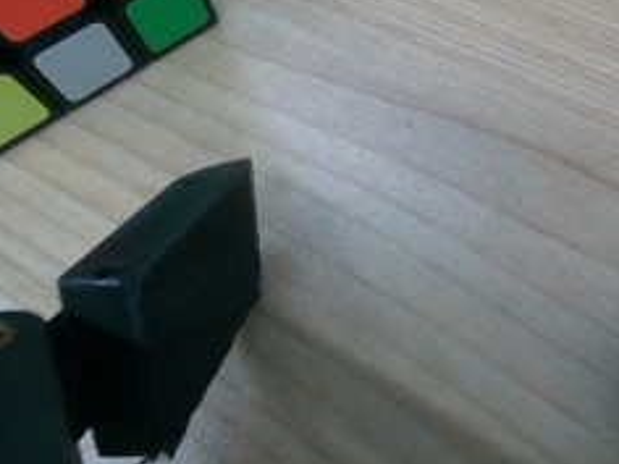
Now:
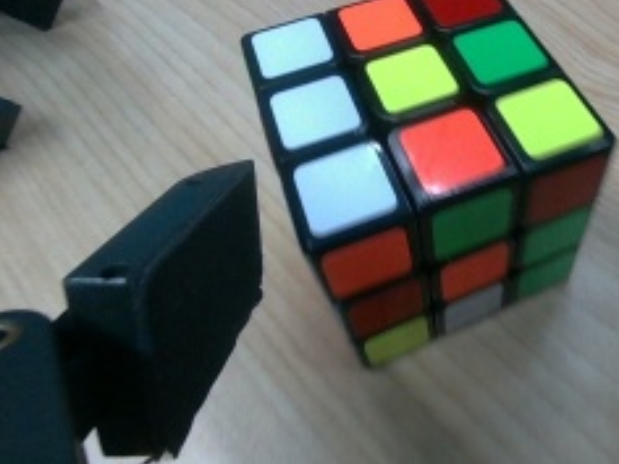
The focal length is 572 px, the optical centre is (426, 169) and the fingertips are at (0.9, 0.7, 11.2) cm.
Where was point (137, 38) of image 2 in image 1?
out of view
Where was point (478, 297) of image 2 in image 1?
[77, 47]
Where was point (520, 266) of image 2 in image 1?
out of view
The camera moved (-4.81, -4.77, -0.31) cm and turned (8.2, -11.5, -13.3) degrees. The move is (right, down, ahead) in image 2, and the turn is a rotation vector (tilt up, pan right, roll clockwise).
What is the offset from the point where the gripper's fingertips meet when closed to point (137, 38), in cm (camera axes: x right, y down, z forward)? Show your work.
In image 1: out of view, so can't triangulate
Depth ≈ 20.7 cm
Right of the camera = (x - centre x) × depth / focal length = (137 - 426) × 20.7 / 572 = -10.5 cm
Down from the camera = (y - centre y) × depth / focal length = (38 - 169) × 20.7 / 572 = -4.7 cm
From the fingertips = (right, down, depth) - fingertips = (-10.5, -4.7, 20.7) - (0.9, 0.7, 11.2) = (-11.4, -5.4, 9.5) cm
Is that point where the fingertips would close? no
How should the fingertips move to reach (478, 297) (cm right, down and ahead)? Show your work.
In image 1: (77, 47)
Lens distortion: small
Without the rotation = (77, 47) rotated by (-8.2, 11.5, 13.3) degrees = (248, 81)
Disparity in x = 248 - 478 = -230 px
Pixels from centre = 248 - 426 = -178 px
Depth = (focal length × move right - pixels from centre × move ahead) / disparity = (572 × (-4.81) - (-178) × (-0.31)) / (-230) = (-2751.32 - 55.18) / (-230) = -2806.5 / (-230) = 12.2 cm
Right of the camera = (x - centre x) × depth / focal length = (478 - 426) × 12.2 / 572 = 1.1 cm
Down from the camera = (y - centre y) × depth / focal length = (297 - 169) × 12.2 / 572 = 2.7 cm
From the fingertips = (right, down, depth) - fingertips = (1.1, 2.7, 12.2) - (0.9, 0.7, 11.2) = (0.2, 2.0, 1.0) cm
Is that point where the fingertips would close? no
